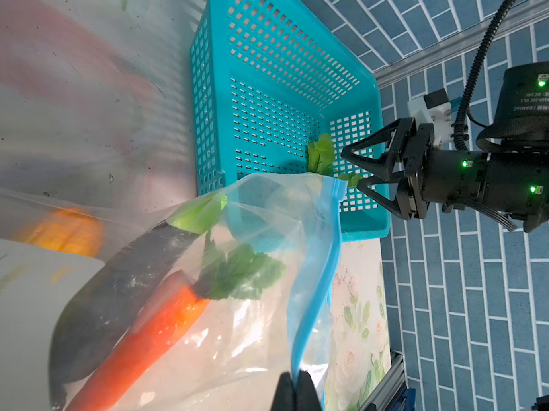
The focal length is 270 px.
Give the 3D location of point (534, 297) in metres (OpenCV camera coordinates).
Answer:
(0.566, 0.185, 0.524)

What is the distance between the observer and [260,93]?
407 millimetres

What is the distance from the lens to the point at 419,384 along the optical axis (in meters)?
0.683

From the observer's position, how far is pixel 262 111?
40.5cm

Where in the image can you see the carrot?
(152,331)

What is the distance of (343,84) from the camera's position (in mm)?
454

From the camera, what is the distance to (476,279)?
0.600 metres

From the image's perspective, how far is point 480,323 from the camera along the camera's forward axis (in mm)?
590

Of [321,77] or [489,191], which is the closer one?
[489,191]

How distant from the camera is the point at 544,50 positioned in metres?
0.534

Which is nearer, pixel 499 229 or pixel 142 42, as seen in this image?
pixel 142 42

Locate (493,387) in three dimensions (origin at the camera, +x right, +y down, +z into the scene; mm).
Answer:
(524, 405, 568)

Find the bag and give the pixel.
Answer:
(236, 352)

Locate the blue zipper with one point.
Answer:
(331, 263)

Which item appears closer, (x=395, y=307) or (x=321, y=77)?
(x=321, y=77)

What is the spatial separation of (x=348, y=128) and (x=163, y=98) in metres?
0.316

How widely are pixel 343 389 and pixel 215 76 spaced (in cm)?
53.3

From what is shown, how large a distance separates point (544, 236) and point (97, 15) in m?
0.802

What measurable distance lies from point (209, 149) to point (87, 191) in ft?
0.367

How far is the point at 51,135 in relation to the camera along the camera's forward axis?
233 mm
